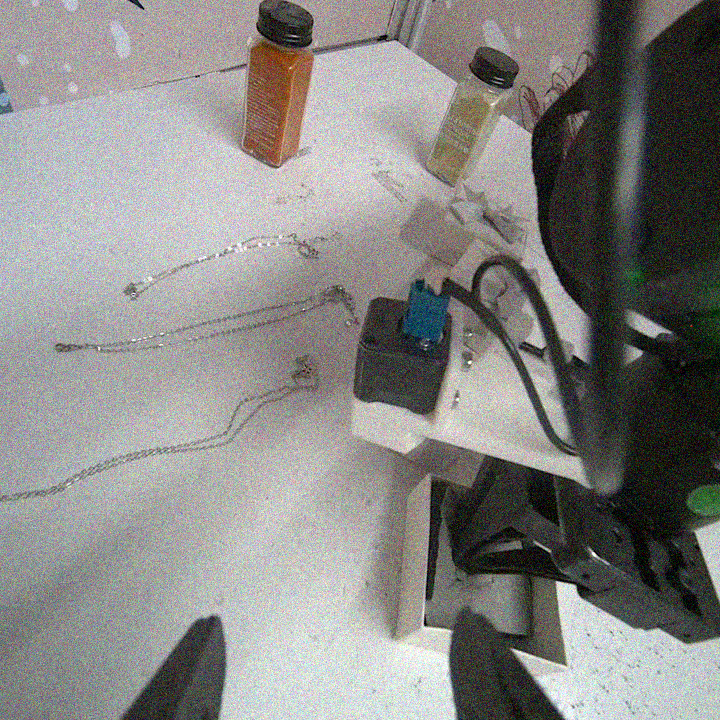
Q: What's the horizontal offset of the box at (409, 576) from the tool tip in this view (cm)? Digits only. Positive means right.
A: 4
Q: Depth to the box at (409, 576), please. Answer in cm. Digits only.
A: 23
